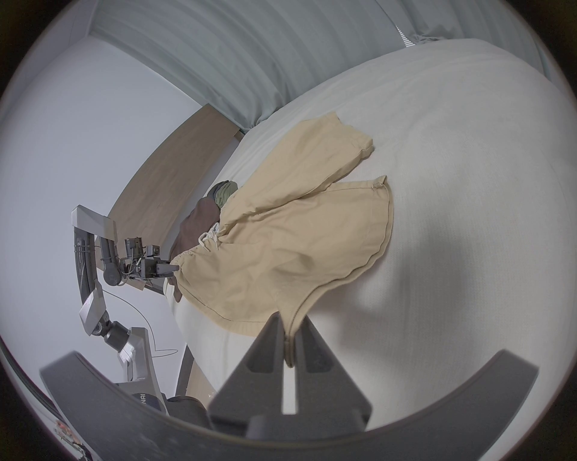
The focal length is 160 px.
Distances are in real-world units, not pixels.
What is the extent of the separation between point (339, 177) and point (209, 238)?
1.167 ft

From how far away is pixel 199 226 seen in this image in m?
0.535

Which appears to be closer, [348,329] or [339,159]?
[348,329]

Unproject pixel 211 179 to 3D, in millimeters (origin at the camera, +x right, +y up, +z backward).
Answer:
(-587, 398, -1087)

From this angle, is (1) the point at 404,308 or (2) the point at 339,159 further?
(2) the point at 339,159

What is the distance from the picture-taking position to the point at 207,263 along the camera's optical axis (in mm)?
322

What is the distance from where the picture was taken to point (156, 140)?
2.686 ft

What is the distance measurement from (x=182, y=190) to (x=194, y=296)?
92.6 cm

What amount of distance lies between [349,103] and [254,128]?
3.458ft

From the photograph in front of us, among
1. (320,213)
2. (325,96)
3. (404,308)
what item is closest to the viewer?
(404,308)

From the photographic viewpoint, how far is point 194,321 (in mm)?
328

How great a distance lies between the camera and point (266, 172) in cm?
33.5

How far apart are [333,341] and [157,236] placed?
3.494 ft

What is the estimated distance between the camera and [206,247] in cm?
37.5

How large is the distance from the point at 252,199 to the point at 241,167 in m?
0.483

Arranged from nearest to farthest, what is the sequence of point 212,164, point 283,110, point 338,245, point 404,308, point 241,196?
1. point 404,308
2. point 338,245
3. point 241,196
4. point 283,110
5. point 212,164

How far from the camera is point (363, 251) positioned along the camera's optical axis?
0.494 feet

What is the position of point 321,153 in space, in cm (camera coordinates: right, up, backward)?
(5.9, 13.8, -25.7)

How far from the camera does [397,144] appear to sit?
18.8cm

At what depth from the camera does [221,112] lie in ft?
3.631

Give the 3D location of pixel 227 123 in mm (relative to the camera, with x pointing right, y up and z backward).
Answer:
(-538, 971, -1178)

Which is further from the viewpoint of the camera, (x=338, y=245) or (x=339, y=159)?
(x=339, y=159)

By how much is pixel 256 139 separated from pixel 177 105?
909 mm
